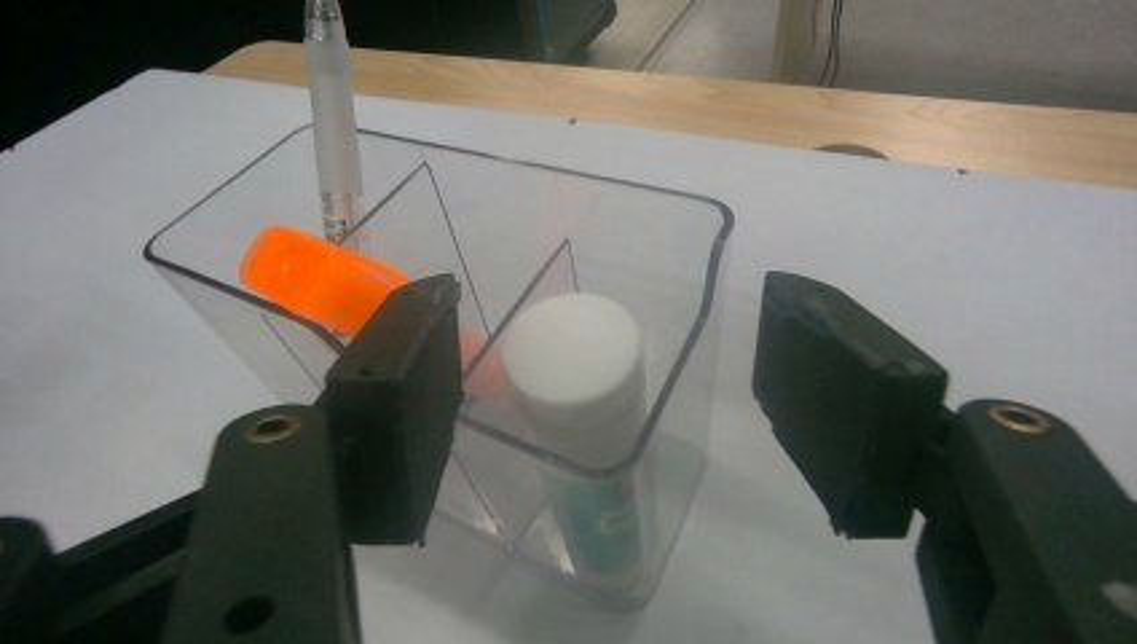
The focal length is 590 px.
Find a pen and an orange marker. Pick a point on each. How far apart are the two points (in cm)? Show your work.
Pen: pixel (333, 114), depth ≈ 14.6 cm
Orange marker: pixel (315, 280), depth ≈ 11.2 cm
Offset across the image ≈ 4.6 cm
Depth offset = 14.6 - 11.2 = 3.4 cm
Distance = sqrt(offset across the image^2 + depth offset^2) = sqrt(4.6^2 + 3.4^2) = 5.7 cm
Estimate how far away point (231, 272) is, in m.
0.155
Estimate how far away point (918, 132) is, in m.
0.331
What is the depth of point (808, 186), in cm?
28.1
